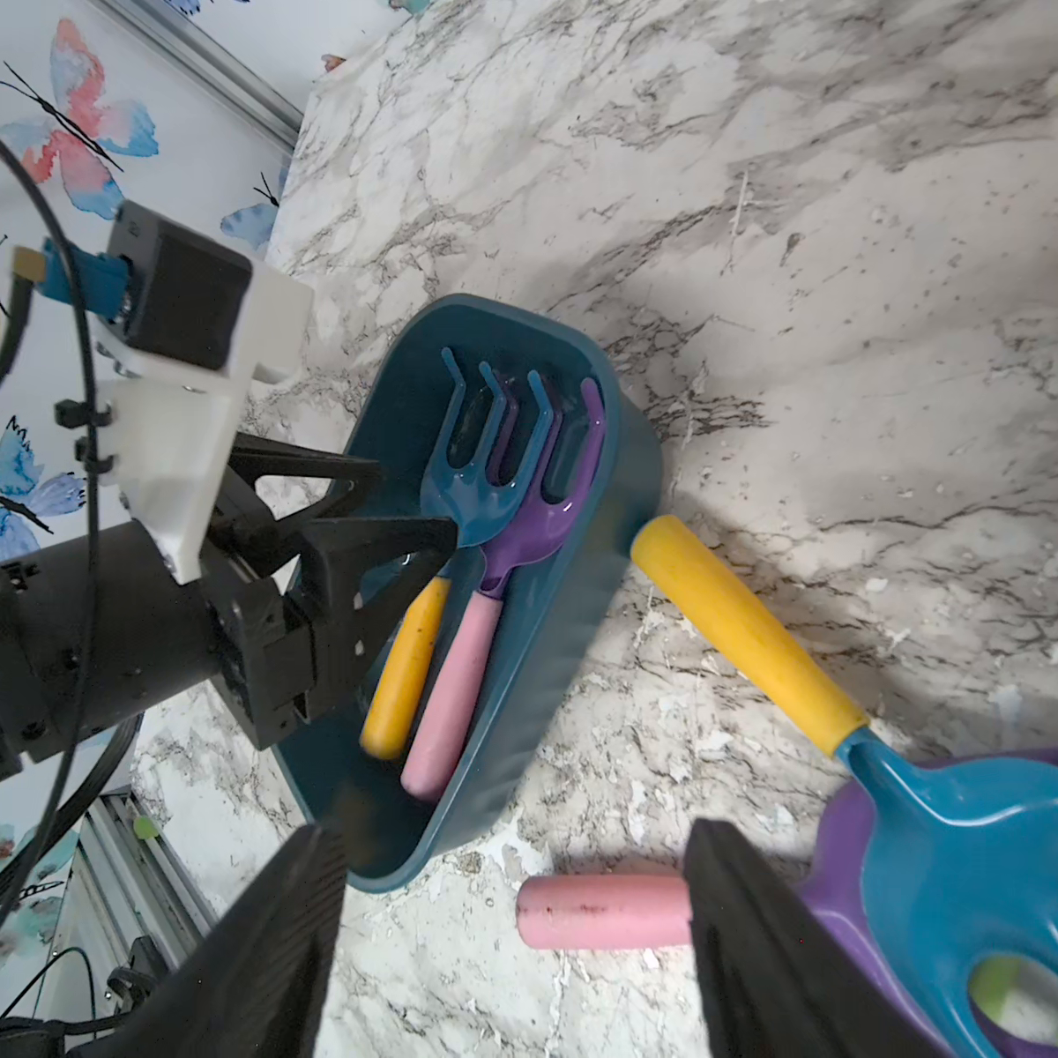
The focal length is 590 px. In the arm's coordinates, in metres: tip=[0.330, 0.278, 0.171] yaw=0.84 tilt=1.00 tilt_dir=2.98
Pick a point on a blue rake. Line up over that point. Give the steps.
Blue rake: pixel (1019, 823)
Spot straight below the gripper: (789, 797)
Gap right in the image ≈ 0.064 m
Gap up in the image ≈ -0.002 m
Image right, in the arm's axes = (cos(yaw), sin(yaw)) = (cos(0.84), sin(0.84)) = (0.667, 0.745)
Image up, in the arm's axes = (-sin(yaw), cos(yaw)) = (-0.745, 0.667)
Move = gap right * image right + gap up * image up = 0.064 * (0.667, 0.745) + (-0.002) * (-0.745, 0.667) = (0.044, 0.046) m
Target = tip + move = (0.330, 0.278) + (0.044, 0.046) = (0.374, 0.324) m
Distance to move = sqrt(0.044^2 + 0.046^2) = 0.064 m
Lined up before moving (within 0.02 m)? 0.064 >= 0.02, so no
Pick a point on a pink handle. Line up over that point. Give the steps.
Pink handle: pixel (599, 912)
Spot straight below the gripper: (789, 797)
Gap right in the image ≈ -0.069 m
Gap up in the image ≈ -0.042 m
Image right, in the arm's axes = (cos(yaw), sin(yaw)) = (cos(0.84), sin(0.84)) = (0.667, 0.745)
Image up, in the arm's axes = (-sin(yaw), cos(yaw)) = (-0.745, 0.667)
Move = gap right * image right + gap up * image up = -0.069 * (0.667, 0.745) + (-0.042) * (-0.745, 0.667) = (-0.015, -0.079) m
Target = tip + move = (0.330, 0.278) + (-0.015, -0.079) = (0.315, 0.199) m
Distance to move = sqrt((-0.015)^2 + (-0.079)^2) = 0.080 m
Lined up before moving (within 0.02 m)? 0.080 >= 0.02, so no
